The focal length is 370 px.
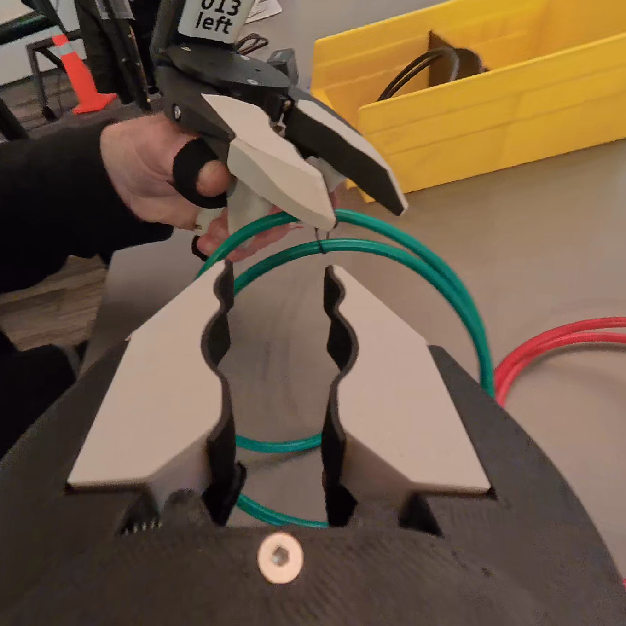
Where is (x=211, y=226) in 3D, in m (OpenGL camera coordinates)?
(-0.066, 0.054, -0.225)

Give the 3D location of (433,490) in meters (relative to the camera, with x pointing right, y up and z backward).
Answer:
(0.020, -0.030, -0.065)

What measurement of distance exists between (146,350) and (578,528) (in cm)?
8.8

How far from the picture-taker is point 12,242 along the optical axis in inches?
10.42

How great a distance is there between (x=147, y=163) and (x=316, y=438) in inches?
7.69

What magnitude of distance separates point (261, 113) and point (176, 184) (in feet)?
0.178

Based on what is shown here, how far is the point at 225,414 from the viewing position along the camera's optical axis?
0.240ft

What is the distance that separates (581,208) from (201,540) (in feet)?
1.285

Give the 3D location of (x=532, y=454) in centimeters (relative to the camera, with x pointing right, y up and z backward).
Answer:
(3.9, -2.6, -7.3)

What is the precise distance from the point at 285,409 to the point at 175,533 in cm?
20.9

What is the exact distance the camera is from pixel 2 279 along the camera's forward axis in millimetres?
290

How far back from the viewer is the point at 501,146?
362 mm

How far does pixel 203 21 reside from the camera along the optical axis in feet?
0.642

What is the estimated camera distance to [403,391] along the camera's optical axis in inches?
3.25

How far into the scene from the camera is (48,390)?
0.317 m

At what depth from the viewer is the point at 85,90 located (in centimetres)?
288.5

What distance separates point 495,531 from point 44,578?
6.5 centimetres

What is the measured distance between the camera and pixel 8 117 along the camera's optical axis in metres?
0.415
